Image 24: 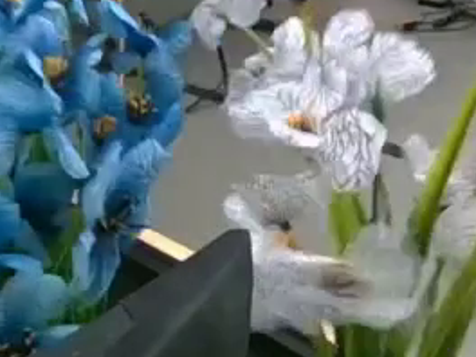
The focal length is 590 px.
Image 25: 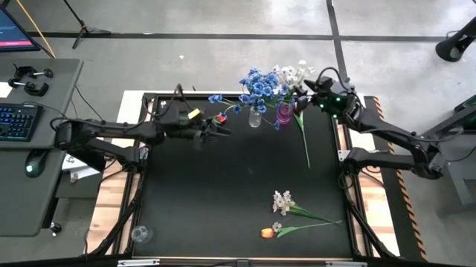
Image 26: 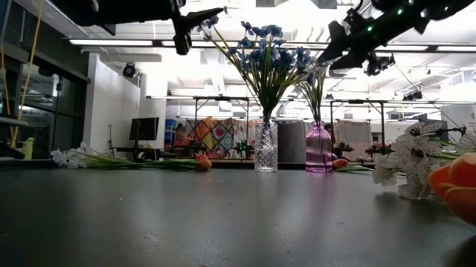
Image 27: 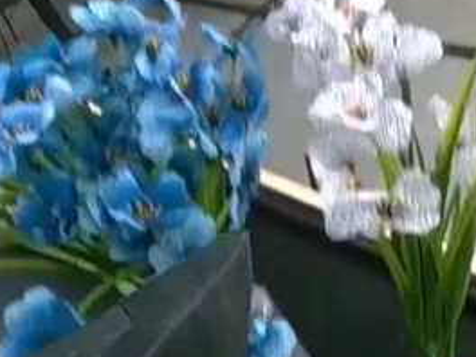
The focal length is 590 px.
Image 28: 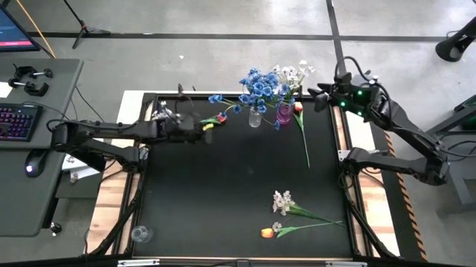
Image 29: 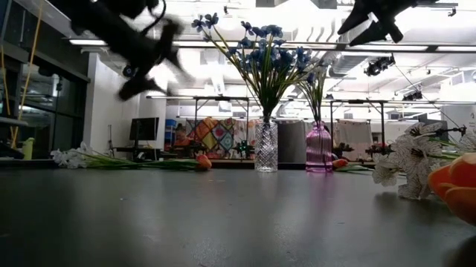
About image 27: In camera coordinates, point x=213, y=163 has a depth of 26.1 cm.
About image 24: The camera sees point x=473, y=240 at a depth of 12.5 cm.
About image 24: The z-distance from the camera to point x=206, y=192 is 214.9 cm.
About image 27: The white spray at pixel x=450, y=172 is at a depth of 20.4 cm.
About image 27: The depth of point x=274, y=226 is 58.4 cm.
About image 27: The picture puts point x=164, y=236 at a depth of 23.2 cm.
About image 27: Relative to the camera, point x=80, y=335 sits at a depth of 7.1 cm.
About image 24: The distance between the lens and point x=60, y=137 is 15.8 cm.
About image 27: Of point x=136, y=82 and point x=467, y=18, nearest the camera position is point x=136, y=82.
